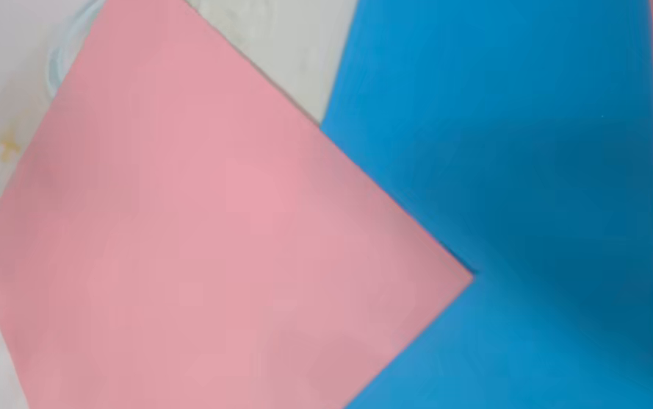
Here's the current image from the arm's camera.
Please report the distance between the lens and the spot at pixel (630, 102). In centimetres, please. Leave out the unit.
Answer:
14.2
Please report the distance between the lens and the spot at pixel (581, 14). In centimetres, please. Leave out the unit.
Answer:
14.6
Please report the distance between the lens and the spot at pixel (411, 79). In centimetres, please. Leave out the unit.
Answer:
16.2
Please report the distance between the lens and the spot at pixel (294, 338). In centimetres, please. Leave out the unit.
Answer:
17.4
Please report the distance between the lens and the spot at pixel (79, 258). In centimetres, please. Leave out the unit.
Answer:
21.9
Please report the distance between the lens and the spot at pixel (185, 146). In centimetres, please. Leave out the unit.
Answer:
19.8
